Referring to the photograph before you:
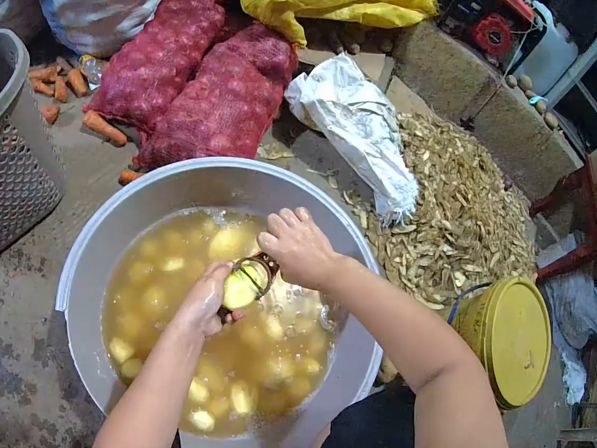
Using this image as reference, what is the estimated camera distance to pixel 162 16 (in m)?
0.78

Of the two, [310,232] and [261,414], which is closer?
[310,232]

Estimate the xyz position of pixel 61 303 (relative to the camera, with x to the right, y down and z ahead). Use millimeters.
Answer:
(-377, 131, 408)

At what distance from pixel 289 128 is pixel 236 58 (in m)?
0.27

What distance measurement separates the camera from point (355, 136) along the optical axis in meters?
0.81

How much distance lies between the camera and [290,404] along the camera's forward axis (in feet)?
1.88

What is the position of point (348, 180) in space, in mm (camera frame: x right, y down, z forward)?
(148, -124, 934)

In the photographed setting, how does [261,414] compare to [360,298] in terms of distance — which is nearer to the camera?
[360,298]

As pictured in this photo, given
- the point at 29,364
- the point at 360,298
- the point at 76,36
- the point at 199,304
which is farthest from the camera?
the point at 76,36

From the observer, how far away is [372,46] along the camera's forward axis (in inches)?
51.67

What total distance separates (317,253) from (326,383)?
0.34 metres

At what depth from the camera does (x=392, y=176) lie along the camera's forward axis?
812mm

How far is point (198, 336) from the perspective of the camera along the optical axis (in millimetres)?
356

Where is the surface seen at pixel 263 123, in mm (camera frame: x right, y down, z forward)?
(-83, -262, 815)

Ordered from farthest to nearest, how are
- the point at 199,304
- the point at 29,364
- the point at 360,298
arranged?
the point at 29,364
the point at 360,298
the point at 199,304

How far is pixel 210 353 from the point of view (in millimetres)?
560

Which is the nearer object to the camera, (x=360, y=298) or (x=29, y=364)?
(x=360, y=298)

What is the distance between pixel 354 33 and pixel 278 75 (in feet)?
1.58

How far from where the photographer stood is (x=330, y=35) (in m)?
1.04

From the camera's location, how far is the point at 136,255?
0.60m

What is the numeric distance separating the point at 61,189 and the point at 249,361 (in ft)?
1.95

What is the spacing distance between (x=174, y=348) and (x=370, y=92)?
0.89 metres

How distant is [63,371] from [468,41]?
158.3 centimetres
